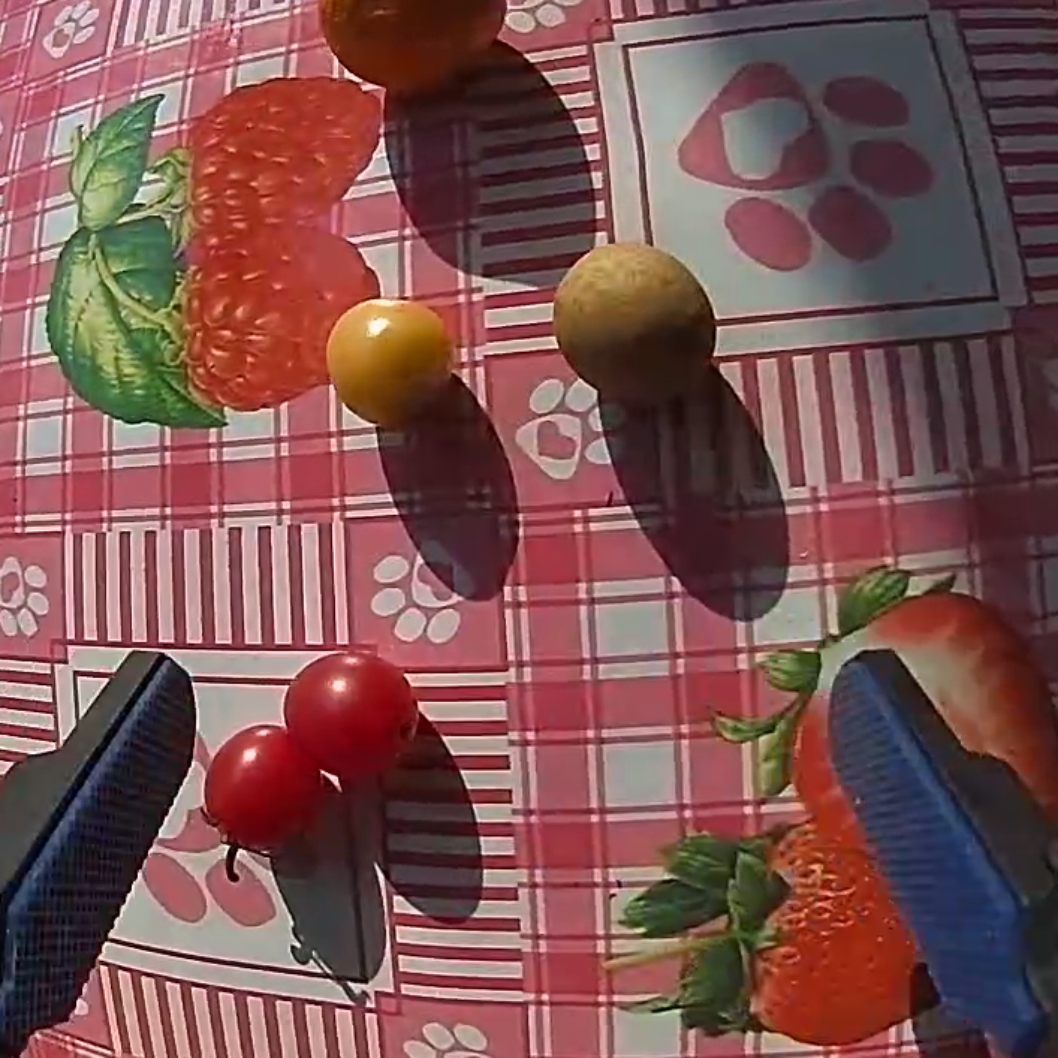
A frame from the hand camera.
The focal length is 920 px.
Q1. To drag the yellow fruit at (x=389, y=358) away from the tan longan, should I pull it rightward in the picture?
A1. no

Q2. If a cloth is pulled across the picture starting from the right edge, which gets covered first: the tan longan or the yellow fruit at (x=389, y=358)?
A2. the tan longan

